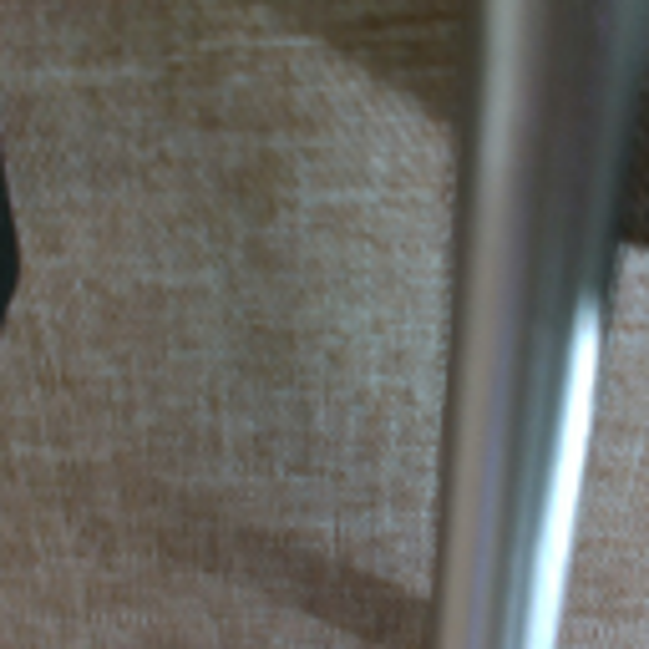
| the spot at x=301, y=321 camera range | 71 millimetres. |
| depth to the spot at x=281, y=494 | 78 millimetres. |
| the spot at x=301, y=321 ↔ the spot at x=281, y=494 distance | 18 millimetres. |
